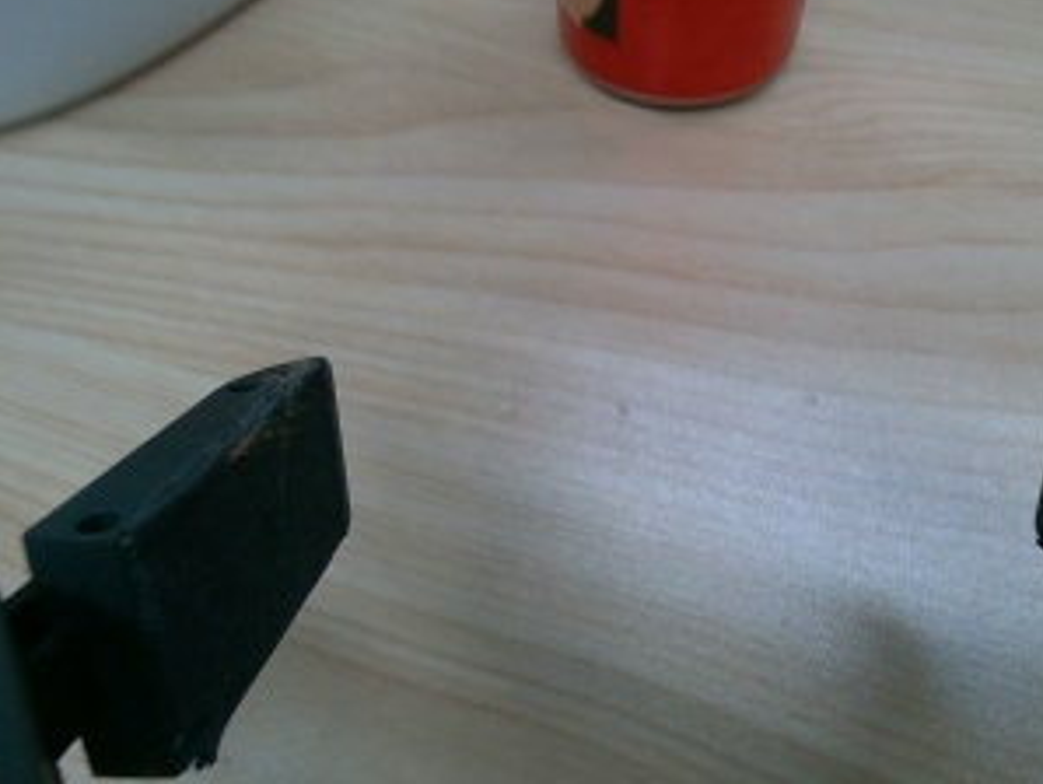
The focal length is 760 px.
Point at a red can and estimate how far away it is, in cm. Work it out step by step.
Location: (680, 12)
Endpoints: (561, 26), (796, 26)
Span in pixels = 796 - 561 = 235 px
Physical span: about 5.0 cm
Distance = focal length * physical span / span in pixels = 760 * 5.0 / 235 = 16.2 cm
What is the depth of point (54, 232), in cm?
15.2
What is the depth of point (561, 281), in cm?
14.6
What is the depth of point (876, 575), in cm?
11.8
